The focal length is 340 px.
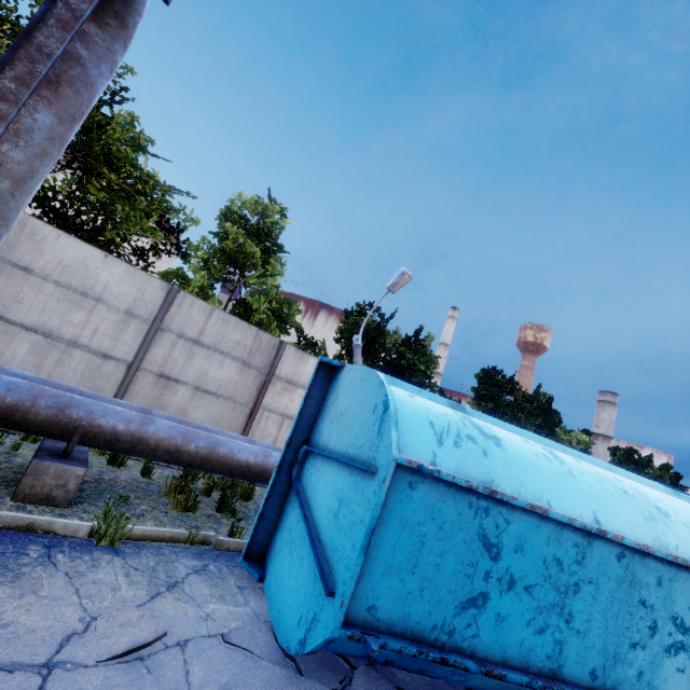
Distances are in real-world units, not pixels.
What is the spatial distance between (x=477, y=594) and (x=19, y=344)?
802cm

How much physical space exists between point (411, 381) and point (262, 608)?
15.3 m

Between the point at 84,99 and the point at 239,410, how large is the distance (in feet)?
22.2

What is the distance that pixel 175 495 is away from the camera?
600 cm

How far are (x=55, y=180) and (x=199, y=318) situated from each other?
7576 mm

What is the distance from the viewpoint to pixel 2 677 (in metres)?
2.07

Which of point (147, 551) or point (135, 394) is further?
point (135, 394)

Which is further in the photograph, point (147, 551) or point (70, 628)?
point (147, 551)

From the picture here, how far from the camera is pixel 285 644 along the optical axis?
3102mm

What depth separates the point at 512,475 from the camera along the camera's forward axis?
125 inches

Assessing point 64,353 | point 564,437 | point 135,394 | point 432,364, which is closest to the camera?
point 64,353

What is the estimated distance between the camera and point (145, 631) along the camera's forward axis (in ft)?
8.88

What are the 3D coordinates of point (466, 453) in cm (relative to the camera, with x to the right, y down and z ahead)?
(110, 98, 313)

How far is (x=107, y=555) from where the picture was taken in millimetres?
3658

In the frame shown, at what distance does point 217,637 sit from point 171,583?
0.86 m

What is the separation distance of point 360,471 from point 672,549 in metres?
3.13

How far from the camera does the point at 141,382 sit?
24.1 ft

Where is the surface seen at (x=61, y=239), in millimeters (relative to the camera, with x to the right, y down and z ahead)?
(-5326, -1978, 6492)

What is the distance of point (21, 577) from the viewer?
9.57 feet

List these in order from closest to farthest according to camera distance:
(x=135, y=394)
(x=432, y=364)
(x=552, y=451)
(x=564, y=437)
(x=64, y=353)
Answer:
(x=552, y=451)
(x=64, y=353)
(x=135, y=394)
(x=432, y=364)
(x=564, y=437)

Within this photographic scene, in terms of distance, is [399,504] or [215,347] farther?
[215,347]

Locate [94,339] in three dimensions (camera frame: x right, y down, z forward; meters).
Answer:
(-4.98, -0.12, 6.85)

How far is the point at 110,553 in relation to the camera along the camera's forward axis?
3.72 meters
